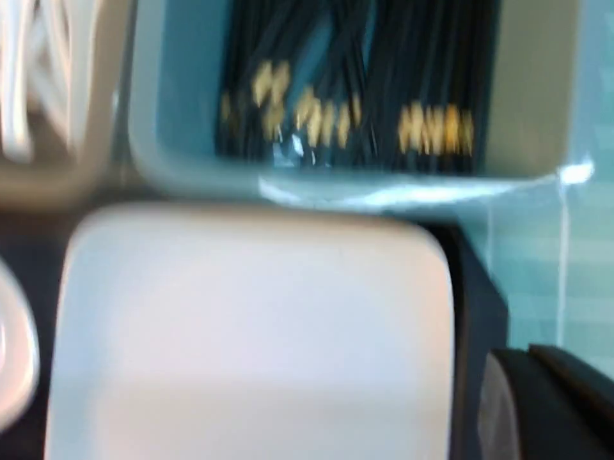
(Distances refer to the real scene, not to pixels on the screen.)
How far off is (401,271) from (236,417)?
133mm

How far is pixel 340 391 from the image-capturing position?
0.350 m

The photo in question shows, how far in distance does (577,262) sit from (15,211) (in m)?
0.344

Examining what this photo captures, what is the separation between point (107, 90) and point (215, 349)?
158 mm

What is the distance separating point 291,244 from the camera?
0.348 metres

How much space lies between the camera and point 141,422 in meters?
0.346

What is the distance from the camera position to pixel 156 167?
279 millimetres

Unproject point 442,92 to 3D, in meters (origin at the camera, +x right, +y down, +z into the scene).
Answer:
(0.084, -0.085, 0.358)

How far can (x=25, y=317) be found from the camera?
0.340 metres

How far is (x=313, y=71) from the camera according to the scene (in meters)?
0.357

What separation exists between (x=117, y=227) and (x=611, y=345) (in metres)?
0.313

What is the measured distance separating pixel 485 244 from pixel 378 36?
5.69 inches

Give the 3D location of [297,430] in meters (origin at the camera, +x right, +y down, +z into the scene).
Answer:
(-0.006, 0.121, 0.349)

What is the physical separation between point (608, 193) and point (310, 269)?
0.194m

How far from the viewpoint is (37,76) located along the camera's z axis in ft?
1.034

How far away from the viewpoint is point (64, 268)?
0.346 m

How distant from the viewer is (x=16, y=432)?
343mm

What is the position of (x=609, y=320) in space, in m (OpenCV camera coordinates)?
(0.191, 0.057, 0.364)
